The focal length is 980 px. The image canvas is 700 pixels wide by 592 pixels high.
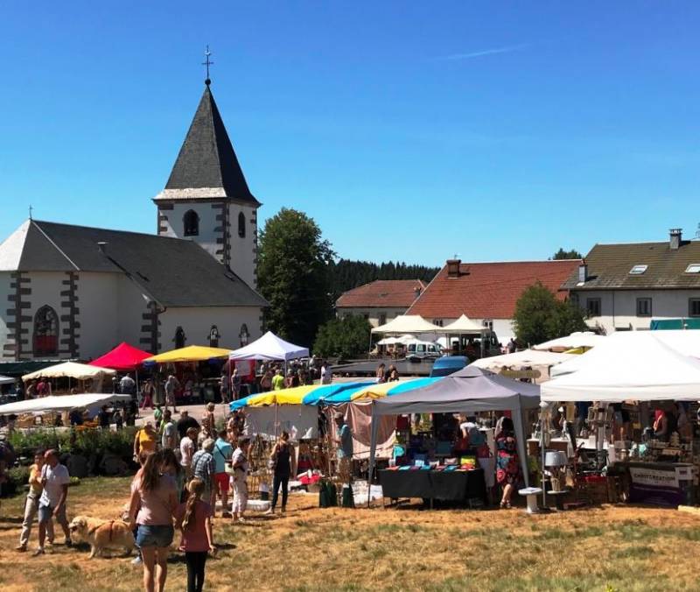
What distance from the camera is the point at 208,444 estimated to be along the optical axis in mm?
13773

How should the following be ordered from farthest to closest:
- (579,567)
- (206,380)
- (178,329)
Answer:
1. (178,329)
2. (206,380)
3. (579,567)

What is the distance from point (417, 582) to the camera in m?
10.6

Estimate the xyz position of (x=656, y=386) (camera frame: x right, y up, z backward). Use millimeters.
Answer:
(4427, -1307, -14203)

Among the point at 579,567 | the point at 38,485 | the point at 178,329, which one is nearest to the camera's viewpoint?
the point at 579,567

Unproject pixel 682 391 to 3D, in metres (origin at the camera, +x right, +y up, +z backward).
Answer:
(4.72, -1.36, -13.98)

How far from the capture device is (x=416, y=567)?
11242mm

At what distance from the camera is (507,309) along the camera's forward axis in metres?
64.4

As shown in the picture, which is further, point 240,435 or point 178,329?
point 178,329

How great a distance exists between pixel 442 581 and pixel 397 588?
535 mm

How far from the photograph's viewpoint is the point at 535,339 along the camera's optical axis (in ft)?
176

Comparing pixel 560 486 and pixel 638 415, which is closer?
pixel 560 486

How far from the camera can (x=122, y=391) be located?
31.9 metres

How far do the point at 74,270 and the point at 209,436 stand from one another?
2388 centimetres

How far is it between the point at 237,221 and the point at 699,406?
32.7 metres

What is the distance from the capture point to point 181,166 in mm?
51938

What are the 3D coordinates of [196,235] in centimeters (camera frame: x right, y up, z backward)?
(-809, 320, -5184)

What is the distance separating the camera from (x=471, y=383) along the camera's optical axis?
15672 millimetres

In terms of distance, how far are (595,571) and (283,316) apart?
5661cm

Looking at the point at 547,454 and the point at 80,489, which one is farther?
the point at 80,489

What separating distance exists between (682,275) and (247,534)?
48656 mm

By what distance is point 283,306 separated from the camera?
66812 mm

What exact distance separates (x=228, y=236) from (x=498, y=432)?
37.1 meters
